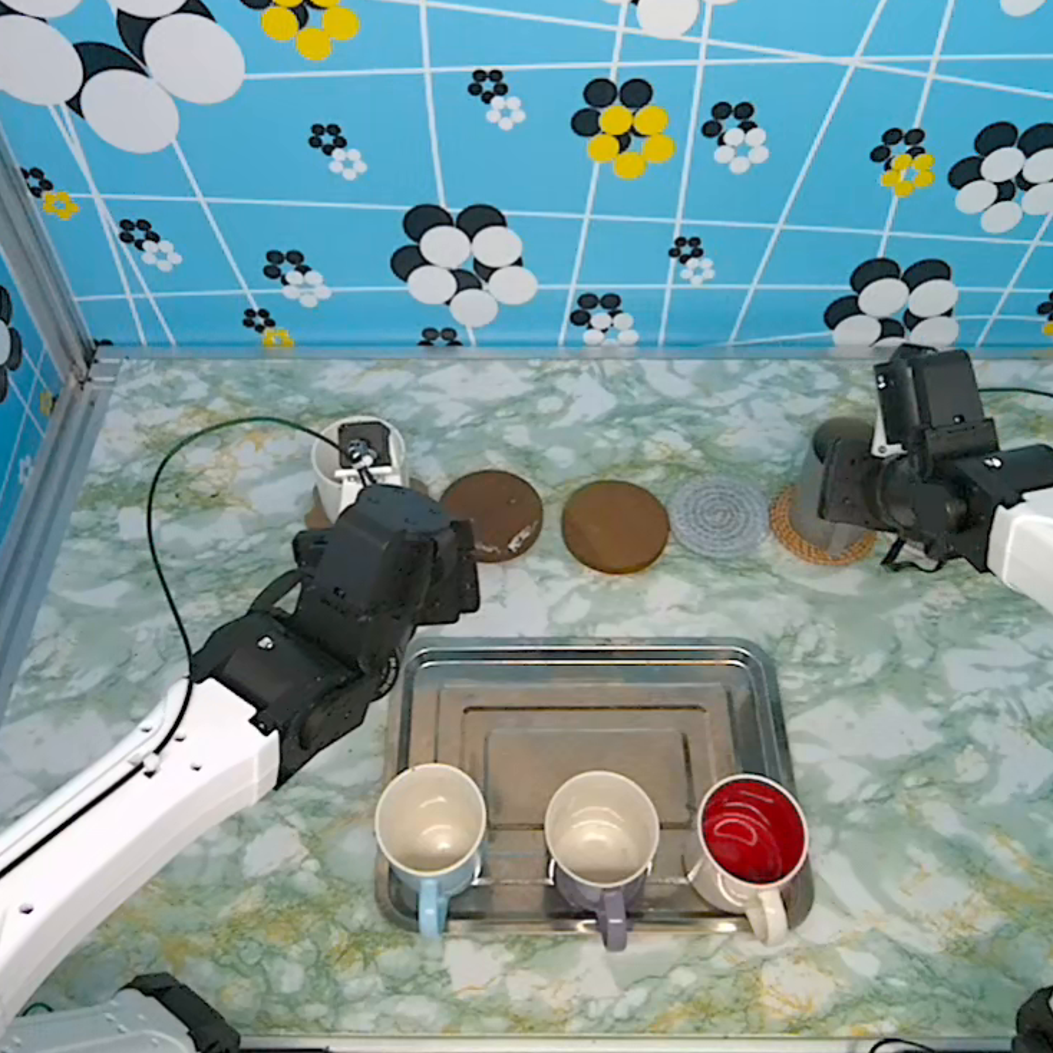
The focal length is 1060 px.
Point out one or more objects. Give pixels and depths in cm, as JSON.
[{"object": "white mug purple handle", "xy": [601, 831], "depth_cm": 87.0}, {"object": "white mug blue handle", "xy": [431, 824], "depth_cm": 86.9}, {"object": "grey silicone round coaster", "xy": [716, 517], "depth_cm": 107.5}, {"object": "red interior white mug", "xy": [753, 831], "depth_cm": 85.9}, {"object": "white speckled mug", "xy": [347, 456], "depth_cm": 67.3}]
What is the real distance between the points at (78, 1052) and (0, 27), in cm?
83.9
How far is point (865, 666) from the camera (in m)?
0.976
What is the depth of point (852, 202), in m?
1.117
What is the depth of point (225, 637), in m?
0.575
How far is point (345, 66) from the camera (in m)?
0.998
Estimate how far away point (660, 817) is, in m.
0.794
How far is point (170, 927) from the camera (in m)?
0.836
